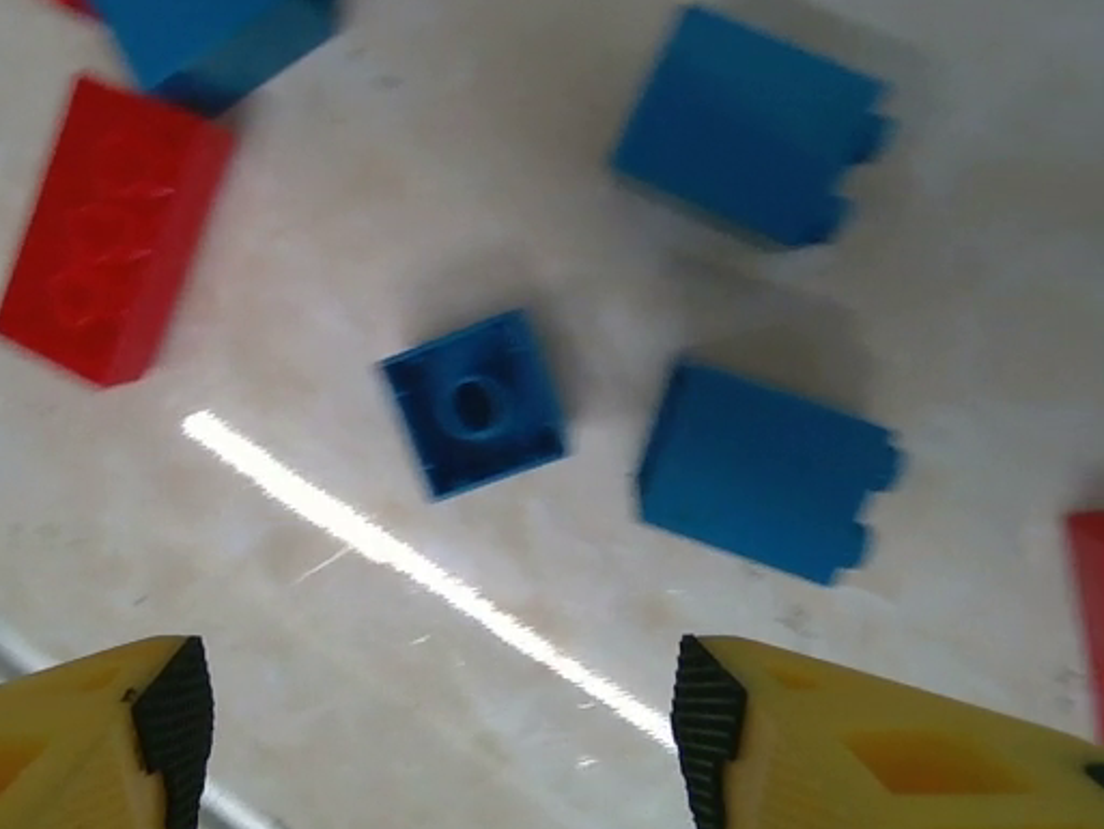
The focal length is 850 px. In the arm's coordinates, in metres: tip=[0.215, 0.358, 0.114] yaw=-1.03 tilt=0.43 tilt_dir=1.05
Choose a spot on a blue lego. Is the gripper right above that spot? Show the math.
Blue lego: pixel (752, 123)
Spot straight below the gripper: (540, 477)
Error right in the picture ≈ 0.041 m
Error up in the picture ≈ 0.072 m
Picture right, in the arm's axes = (cos(yaw), sin(yaw)) = (cos(-1.03), sin(-1.03)) = (0.515, -0.857)
Picture up, in the arm's axes = (-sin(yaw), cos(yaw)) = (0.857, 0.515)
Move = error right × picture right + error up × picture up = 0.041 × (0.515, -0.857) + 0.072 × (0.857, 0.515) = (0.083, 0.002) m
Goal = tip + move = (0.215, 0.358) + (0.083, 0.002) = (0.298, 0.360) m
Distance to move = √(0.083² + 0.002²) = 0.083 m
Lined up (within 0.02 m)? 0.083 ≥ 0.02, so no
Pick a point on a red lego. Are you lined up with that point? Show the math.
Red lego: pixel (134, 171)
Spot straight below the gripper: (540, 477)
Error right in the picture ≈ -0.085 m
Error up in the picture ≈ 0.070 m
Picture right, in the arm's axes = (cos(yaw), sin(yaw)) = (cos(-1.03), sin(-1.03)) = (0.515, -0.857)
Picture up, in the arm's axes = (-sin(yaw), cos(yaw)) = (0.857, 0.515)
Move = error right × picture right + error up × picture up = -0.085 × (0.515, -0.857) + 0.070 × (0.857, 0.515) = (0.016, 0.109) m
Goal = tip + move = (0.215, 0.358) + (0.016, 0.109) = (0.231, 0.467) m
Distance to move = √(0.016² + 0.109²) = 0.110 m
Lined up (within 0.02 m)? 0.110 ≥ 0.02, so no
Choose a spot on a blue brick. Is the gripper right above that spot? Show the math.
Blue brick: pixel (474, 390)
Spot straight below the gripper: (540, 477)
Error right in the picture ≈ -0.012 m
Error up in the picture ≈ 0.022 m
Picture right, in the arm's axes = (cos(yaw), sin(yaw)) = (cos(-1.03), sin(-1.03)) = (0.515, -0.857)
Picture up, in the arm's axes = (-sin(yaw), cos(yaw)) = (0.857, 0.515)
Move = error right × picture right + error up × picture up = -0.012 × (0.515, -0.857) + 0.022 × (0.857, 0.515) = (0.013, 0.022) m
Goal = tip + move = (0.215, 0.358) + (0.013, 0.022) = (0.228, 0.380) m
Distance to move = √(0.013² + 0.022²) = 0.026 m
Lined up (within 0.02 m)? 0.026 ≥ 0.02, so no
